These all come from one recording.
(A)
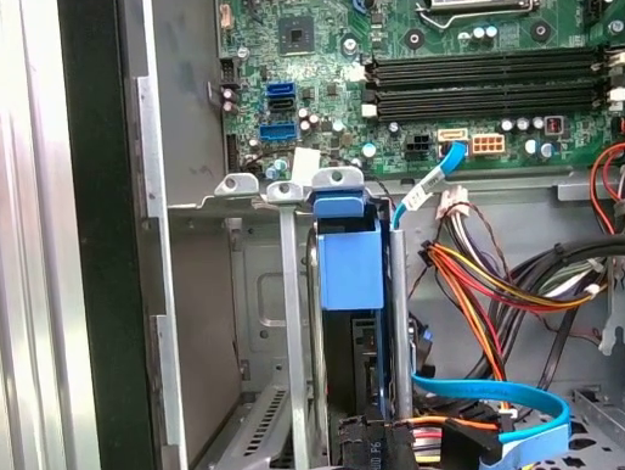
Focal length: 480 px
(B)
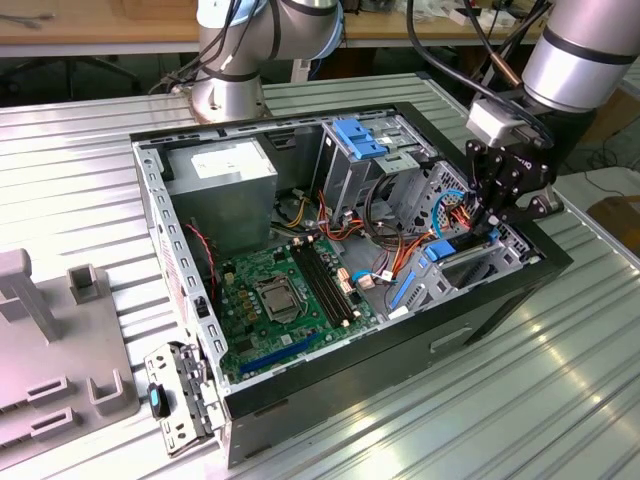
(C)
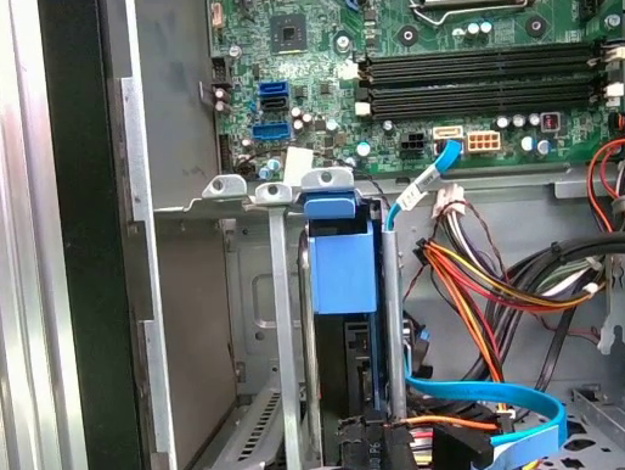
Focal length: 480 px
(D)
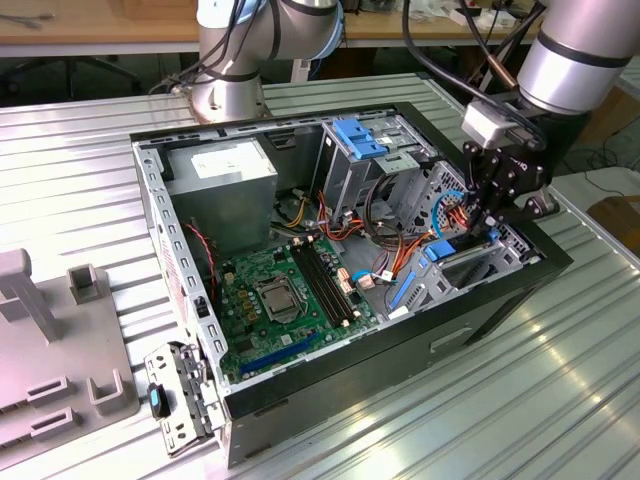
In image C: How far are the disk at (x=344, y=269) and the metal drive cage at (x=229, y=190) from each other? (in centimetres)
roughly 4.7 centimetres

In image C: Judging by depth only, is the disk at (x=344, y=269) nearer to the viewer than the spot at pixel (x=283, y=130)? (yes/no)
yes

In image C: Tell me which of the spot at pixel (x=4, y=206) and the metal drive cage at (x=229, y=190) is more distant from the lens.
The spot at pixel (x=4, y=206) is further.

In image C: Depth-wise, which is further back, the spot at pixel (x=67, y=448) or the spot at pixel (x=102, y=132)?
The spot at pixel (x=67, y=448) is more distant.

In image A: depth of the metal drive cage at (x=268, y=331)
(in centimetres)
Close to 32.9 centimetres.

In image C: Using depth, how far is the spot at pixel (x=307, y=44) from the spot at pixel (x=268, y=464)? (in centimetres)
approx 24.0 centimetres

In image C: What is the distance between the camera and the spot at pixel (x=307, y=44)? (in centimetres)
Looks like 30.4 centimetres.

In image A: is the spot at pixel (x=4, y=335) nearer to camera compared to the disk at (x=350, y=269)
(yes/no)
no

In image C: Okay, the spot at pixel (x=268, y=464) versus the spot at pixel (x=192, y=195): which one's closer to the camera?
The spot at pixel (x=268, y=464) sits closer.

